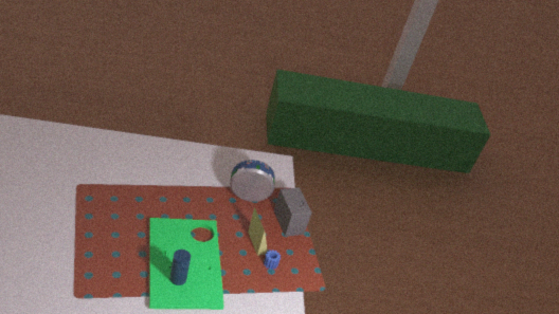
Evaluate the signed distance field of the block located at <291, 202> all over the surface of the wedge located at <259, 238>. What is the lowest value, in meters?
0.047

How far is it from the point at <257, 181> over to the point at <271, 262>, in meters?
0.171

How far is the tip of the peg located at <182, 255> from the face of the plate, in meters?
0.060

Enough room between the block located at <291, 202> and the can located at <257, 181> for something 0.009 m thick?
Yes.

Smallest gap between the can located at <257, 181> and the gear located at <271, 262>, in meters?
0.134

